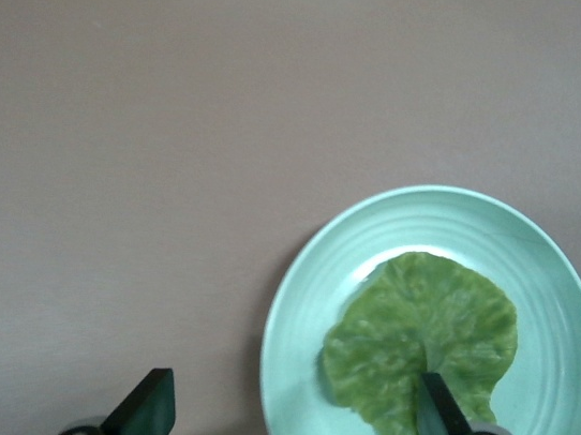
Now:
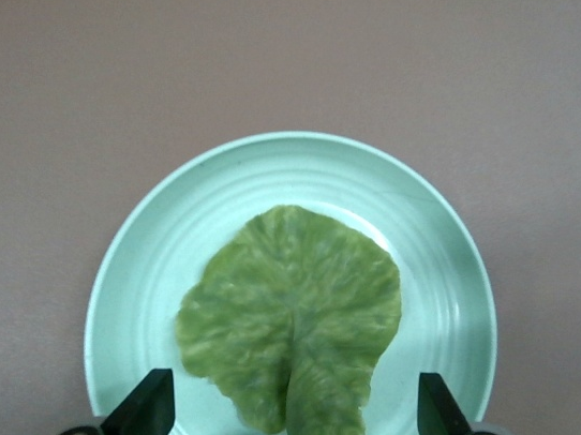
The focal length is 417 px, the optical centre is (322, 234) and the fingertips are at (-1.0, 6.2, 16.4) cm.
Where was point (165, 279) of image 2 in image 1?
[313, 321]
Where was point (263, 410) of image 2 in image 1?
out of view
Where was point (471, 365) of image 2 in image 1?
[579, 391]
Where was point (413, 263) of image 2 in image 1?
[521, 297]
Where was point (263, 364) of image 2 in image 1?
[398, 393]
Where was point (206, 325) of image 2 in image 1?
[350, 361]
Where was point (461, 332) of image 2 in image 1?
[568, 361]
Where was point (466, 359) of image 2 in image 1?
[574, 385]
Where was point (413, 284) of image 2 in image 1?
[522, 317]
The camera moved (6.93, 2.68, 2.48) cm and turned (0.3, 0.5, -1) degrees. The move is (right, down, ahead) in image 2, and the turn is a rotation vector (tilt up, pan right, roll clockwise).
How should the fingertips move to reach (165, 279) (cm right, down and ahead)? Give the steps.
Same point in image 1: (313, 321)
Lens distortion: small
Without the rotation = (313, 321) rotated by (-0.3, -0.5, 1) degrees = (308, 323)
Parallax in x = 308 - 165 = 143 px
Pixels from centre = 308 - 322 = -14 px
Depth = (focal length × move right - pixels from centre × move ahead) / parallax = (417 × 6.93 - (-14) × 2.48) / 143 = (2889.81 - (-34.72)) / 143 = 2924.53 / 143 = 20.5 cm
Right of the camera = (x - centre x) × depth / focal length = (165 - 322) × 20.5 / 417 = -7.7 cm
Down from the camera = (y - centre y) × depth / focal length = (279 - 234) × 20.5 / 417 = 2.2 cm
Offset = (right, down, depth) - fingertips = (-7.7, 2.2, 20.5) - (-1.0, 6.2, 16.4) = (-6.7, -4.0, 4.1) cm
Between the fingers? no
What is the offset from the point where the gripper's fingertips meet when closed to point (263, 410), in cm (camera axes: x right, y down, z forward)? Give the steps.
Same point in image 1: out of view, so can't triangulate
Depth ≈ 20.4 cm
Right of the camera = (x - centre x) × depth / focal length = (263 - 322) × 20.4 / 417 = -2.9 cm
Down from the camera = (y - centre y) × depth / focal length = (410 - 234) × 20.4 / 417 = 8.6 cm
Offset = (right, down, depth) - fingertips = (-2.9, 8.6, 20.4) - (-1.0, 6.2, 16.4) = (-1.9, 2.4, 4.0) cm
Between the fingers? no
